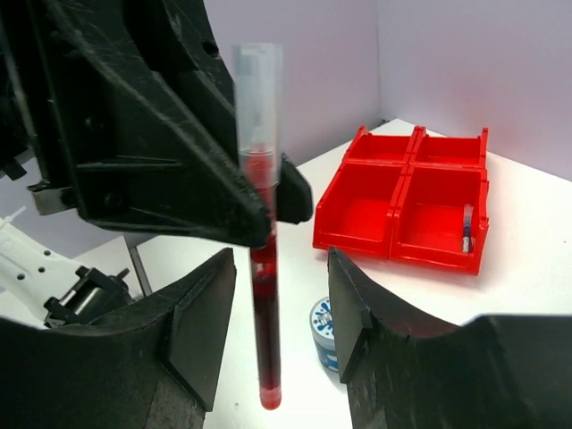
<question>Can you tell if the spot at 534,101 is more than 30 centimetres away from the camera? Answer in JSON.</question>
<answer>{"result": true}</answer>
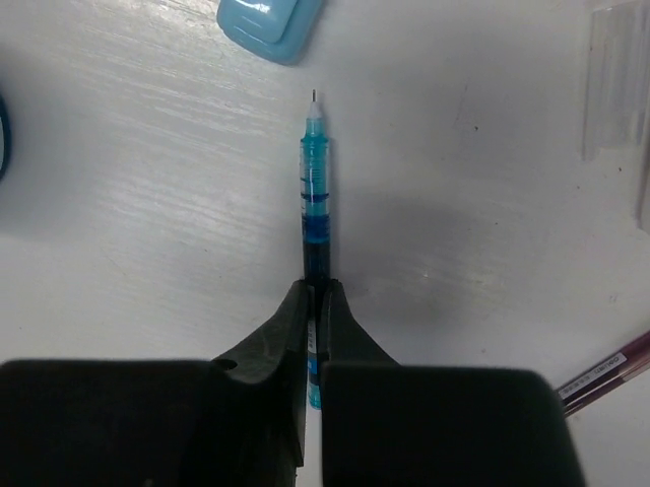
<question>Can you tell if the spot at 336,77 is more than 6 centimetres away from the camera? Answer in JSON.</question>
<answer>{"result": true}</answer>
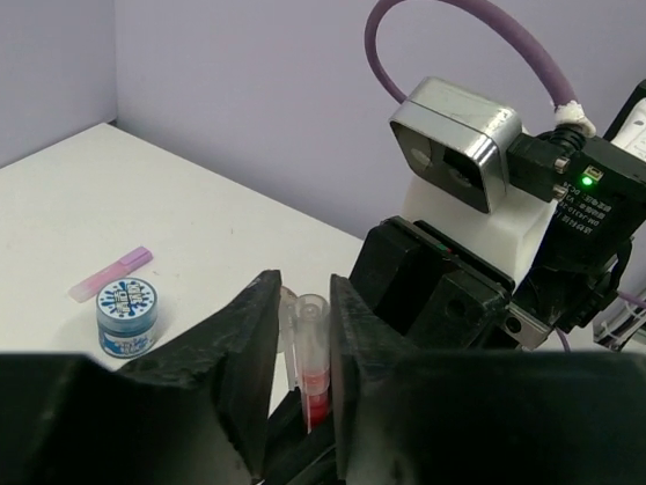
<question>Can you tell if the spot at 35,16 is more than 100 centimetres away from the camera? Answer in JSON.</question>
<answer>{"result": false}</answer>
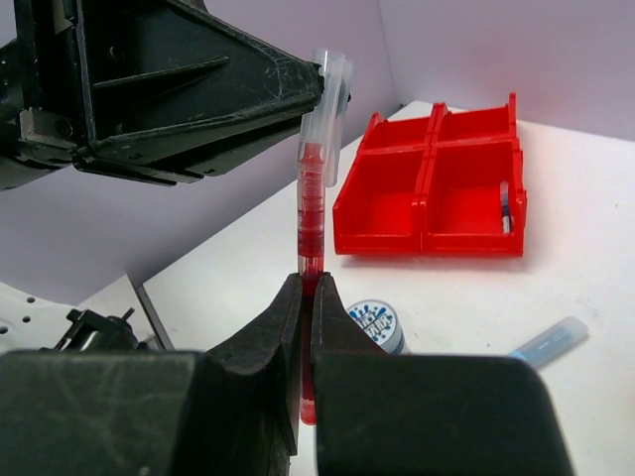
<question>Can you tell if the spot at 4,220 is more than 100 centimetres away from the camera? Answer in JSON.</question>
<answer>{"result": false}</answer>
